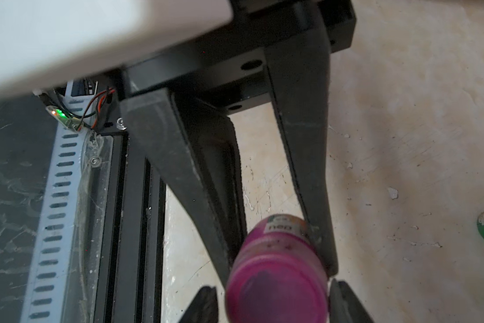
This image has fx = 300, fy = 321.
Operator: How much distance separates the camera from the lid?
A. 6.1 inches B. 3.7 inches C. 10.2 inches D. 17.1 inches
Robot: B
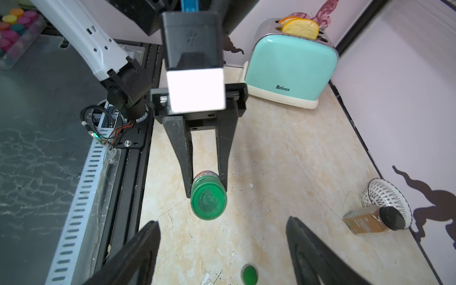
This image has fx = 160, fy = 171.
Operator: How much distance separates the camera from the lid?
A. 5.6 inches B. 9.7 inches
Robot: A
